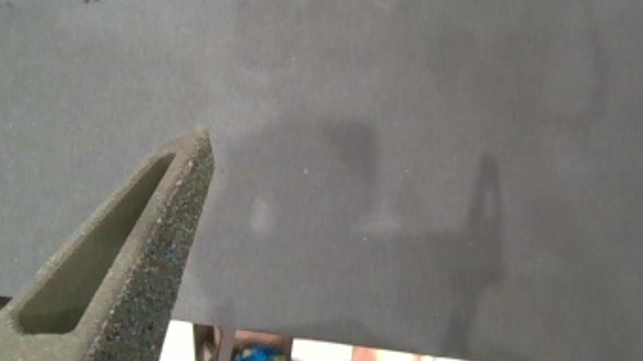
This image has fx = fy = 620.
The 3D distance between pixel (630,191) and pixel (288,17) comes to seven inches.
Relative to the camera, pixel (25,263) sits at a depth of ten inches.
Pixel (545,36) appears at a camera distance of ten inches.
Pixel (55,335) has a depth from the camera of three inches.
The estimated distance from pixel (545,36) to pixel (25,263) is nine inches.
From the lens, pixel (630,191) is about eleven inches away.
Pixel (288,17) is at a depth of ten inches.
